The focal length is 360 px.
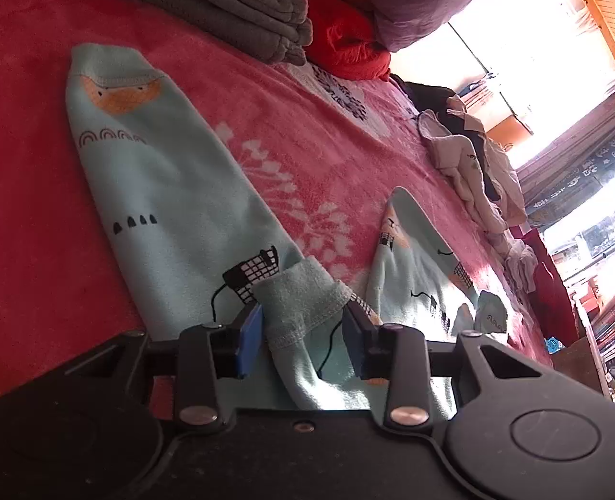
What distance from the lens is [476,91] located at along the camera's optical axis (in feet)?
9.686

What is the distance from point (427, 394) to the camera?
0.225 feet

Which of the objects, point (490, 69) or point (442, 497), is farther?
point (490, 69)

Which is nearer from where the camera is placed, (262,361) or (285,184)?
(262,361)

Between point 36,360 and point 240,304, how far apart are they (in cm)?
10.5

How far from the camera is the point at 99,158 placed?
14.9 centimetres

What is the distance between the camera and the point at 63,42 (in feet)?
0.536

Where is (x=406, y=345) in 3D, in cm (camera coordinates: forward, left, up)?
(9.0, -2.6, -2.6)

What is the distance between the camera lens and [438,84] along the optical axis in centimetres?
309.6

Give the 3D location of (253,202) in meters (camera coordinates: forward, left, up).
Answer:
(0.216, 0.033, 0.029)

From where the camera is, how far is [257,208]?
21.7 centimetres

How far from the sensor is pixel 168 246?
6.37 inches

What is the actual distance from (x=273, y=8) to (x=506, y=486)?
15.47 inches

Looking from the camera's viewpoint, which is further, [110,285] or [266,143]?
[266,143]

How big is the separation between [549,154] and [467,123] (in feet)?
4.809

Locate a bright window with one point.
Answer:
(518,38)

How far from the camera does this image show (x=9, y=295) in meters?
0.102

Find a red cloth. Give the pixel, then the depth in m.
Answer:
[341, 29], 0.476 m

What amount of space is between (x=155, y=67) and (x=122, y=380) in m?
0.232

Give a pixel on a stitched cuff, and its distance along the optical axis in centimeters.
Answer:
[303,302], 17.6 centimeters
